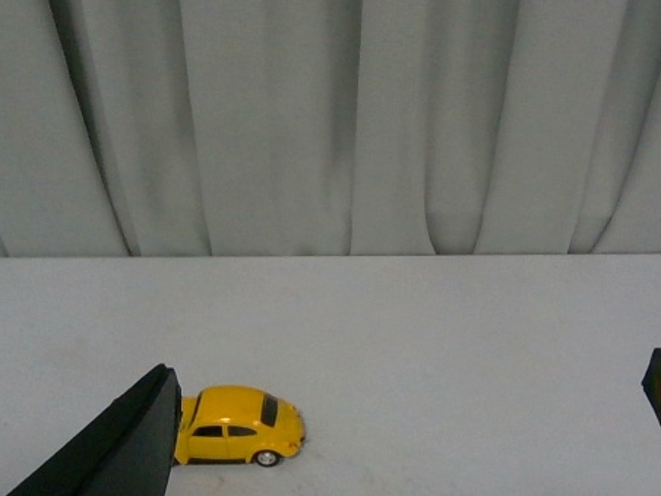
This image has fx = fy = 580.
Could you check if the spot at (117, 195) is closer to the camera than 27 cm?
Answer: No.
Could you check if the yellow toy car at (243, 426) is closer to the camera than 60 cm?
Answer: Yes.
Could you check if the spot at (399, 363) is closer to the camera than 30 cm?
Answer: No.
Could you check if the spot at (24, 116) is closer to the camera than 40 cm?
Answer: No.
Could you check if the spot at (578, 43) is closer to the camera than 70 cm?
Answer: Yes.
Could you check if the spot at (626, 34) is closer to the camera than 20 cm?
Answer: No.
